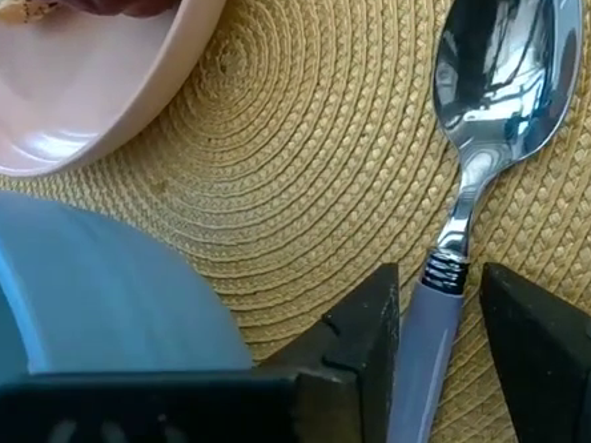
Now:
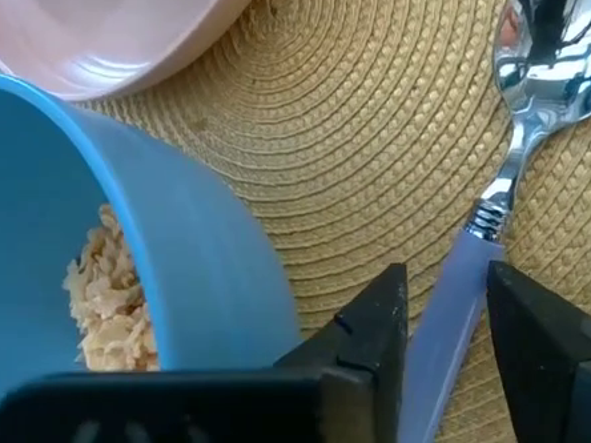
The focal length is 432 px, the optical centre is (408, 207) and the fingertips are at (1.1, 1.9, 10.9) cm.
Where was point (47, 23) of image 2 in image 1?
[12, 99]
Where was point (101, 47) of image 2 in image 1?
[62, 118]
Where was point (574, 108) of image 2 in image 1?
[516, 148]
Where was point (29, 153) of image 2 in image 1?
out of view
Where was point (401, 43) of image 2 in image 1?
[346, 90]
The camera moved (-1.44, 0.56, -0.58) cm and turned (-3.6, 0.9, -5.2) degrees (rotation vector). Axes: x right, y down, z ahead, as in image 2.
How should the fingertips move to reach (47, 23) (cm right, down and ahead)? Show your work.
In image 1: (12, 99)
Lens distortion: small
Corrected for the turn = (12, 99) rotated by (3.6, -0.9, 5.2) degrees = (4, 30)
Disparity in x = 4 - 47 = -43 px
Pixels from centre = 4 - 408 = -404 px
Depth = (focal length * move right - pixels from centre * move ahead) / disparity = (432 * (-1.44) - (-404) * (-0.58)) / (-43) = (-622.08 - 234.32) / (-43) = -856.4 / (-43) = 19.9 cm
Right of the camera ~ -16.9 cm
Down from the camera ~ -8.6 cm
Offset = (right, down, depth) - fingertips = (-16.9, -8.6, 19.9) - (1.1, 1.9, 10.9) = (-18.0, -10.5, 9.0) cm
Between the fingers? no
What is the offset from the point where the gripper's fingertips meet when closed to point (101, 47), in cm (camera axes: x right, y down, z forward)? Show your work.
In image 1: (62, 118)
Lens distortion: small
Corrected for the turn = (62, 118) rotated by (3.6, -0.9, 5.2) degrees = (56, 55)
Disparity in x = 56 - 101 = -45 px
Pixels from centre = 56 - 408 = -352 px
Depth = (focal length * move right - pixels from centre * move ahead) / disparity = (432 * (-1.44) - (-352) * (-0.58)) / (-45) = (-622.08 - 204.16) / (-45) = -826.24 / (-45) = 18.4 cm
Right of the camera ~ -13.2 cm
Down from the camera ~ -6.9 cm
Offset = (right, down, depth) - fingertips = (-13.2, -6.9, 18.4) - (1.1, 1.9, 10.9) = (-14.3, -8.8, 7.5) cm
Between the fingers? no
